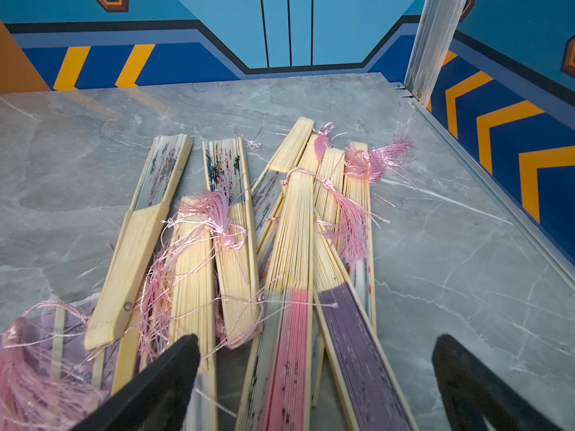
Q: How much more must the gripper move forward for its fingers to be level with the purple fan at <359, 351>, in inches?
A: The purple fan at <359, 351> is 1.1 inches ahead.
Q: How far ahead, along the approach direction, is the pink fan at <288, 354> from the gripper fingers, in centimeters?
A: Close to 2.0 centimeters.
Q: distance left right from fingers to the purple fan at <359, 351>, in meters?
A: I'd say 0.023 meters right.
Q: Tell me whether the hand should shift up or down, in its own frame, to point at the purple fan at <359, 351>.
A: Shift down.
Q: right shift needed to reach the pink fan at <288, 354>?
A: No.
